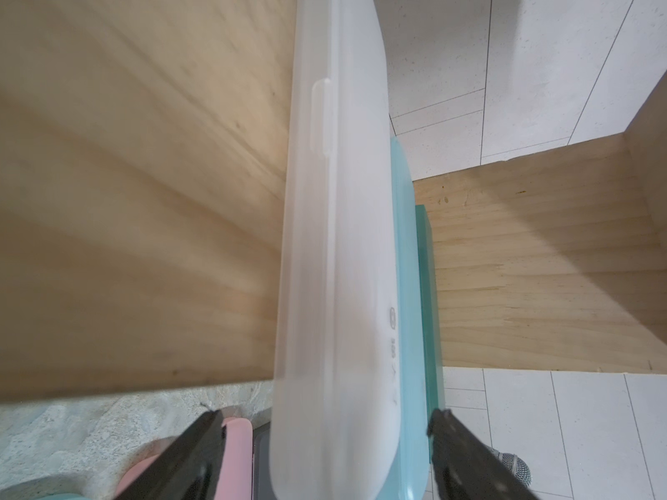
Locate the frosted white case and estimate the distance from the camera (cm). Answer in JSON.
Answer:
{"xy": [338, 216], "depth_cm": 8.7}

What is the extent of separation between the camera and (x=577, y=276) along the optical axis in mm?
244

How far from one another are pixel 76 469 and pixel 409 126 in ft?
1.66

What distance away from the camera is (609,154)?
0.26m

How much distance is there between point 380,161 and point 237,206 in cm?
8.8

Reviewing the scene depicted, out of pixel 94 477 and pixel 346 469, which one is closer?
pixel 346 469

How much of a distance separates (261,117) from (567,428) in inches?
31.06

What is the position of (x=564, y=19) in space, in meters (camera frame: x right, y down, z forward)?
(0.237, -0.221, 0.302)

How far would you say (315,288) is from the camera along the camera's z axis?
7.5cm

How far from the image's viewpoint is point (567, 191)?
0.27m

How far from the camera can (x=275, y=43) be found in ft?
0.32

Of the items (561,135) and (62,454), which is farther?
(561,135)

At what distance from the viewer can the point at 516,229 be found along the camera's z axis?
0.901ft

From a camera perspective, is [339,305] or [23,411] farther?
[23,411]

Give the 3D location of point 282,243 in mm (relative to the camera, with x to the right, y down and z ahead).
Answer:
(-16, -1, 85)

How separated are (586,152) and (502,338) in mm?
181

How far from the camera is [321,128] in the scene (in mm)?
93

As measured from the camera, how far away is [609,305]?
230 millimetres
